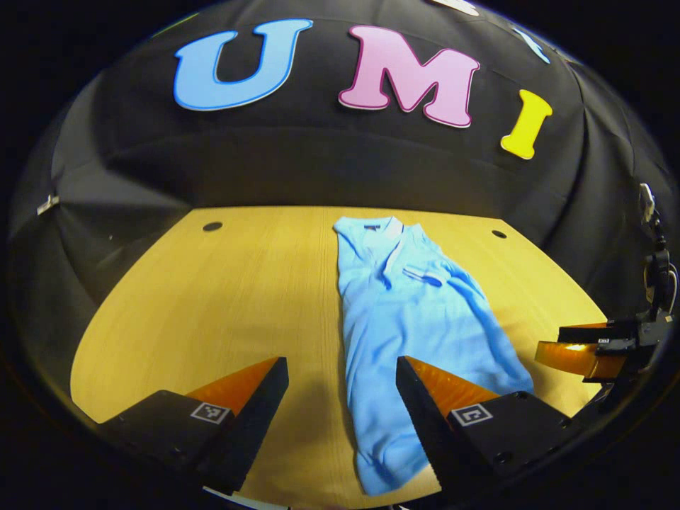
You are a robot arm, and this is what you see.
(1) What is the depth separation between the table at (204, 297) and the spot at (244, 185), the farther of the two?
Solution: Roughly 24.4 cm.
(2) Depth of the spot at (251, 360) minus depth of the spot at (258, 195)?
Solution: Roughly -35.5 cm.
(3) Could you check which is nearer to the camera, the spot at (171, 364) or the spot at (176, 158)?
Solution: The spot at (171, 364).
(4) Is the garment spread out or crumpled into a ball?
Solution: It is spread out, with some wrinkles and its lower part uneven.
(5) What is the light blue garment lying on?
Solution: It is lying on the light wooden table.
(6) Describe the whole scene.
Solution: A light blue garment with a collar lies on a pale wooden table, with dark gripper jaws with orange parts in the foreground. Behind the table hangs black fabric decorated with large colourful letters, including a blue U, a pink M and a yellow I. Another gripper-like device is visible at the right edge.
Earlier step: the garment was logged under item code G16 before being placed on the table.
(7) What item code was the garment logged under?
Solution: G16
